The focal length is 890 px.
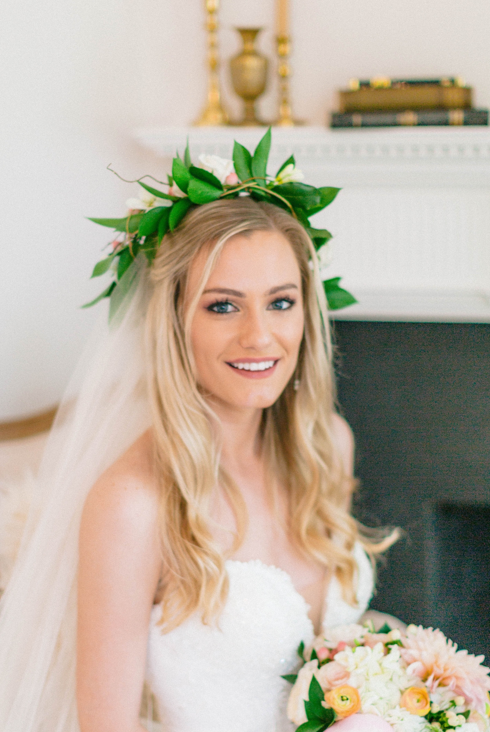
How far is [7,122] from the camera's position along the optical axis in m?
2.23

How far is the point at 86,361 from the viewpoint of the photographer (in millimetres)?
1704

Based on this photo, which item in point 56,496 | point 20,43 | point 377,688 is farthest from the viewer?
point 20,43

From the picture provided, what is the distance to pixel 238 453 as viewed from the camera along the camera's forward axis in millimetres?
1693

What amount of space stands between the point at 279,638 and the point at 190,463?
336 millimetres

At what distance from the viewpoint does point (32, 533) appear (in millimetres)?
1661

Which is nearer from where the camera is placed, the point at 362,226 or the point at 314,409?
the point at 314,409

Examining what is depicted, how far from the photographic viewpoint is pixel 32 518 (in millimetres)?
1686

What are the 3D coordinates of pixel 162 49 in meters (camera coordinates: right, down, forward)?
(-0.22, -0.84, 2.47)

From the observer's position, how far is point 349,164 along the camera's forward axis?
2.17 metres

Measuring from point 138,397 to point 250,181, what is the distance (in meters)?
0.44

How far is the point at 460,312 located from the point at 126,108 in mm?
1039

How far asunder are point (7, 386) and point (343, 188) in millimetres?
977

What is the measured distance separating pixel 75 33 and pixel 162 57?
25 centimetres

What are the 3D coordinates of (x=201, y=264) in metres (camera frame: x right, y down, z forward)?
(-0.07, -0.17, 1.52)

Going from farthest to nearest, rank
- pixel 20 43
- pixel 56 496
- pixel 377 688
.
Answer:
pixel 20 43 → pixel 56 496 → pixel 377 688

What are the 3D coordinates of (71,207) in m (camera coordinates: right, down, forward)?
(-0.45, -0.41, 2.37)

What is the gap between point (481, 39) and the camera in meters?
2.14

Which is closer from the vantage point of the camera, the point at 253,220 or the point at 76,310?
the point at 253,220

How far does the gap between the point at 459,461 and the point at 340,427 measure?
505mm

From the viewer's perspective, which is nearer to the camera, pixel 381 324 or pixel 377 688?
pixel 377 688

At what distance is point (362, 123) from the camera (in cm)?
210

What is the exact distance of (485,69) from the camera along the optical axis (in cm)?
215
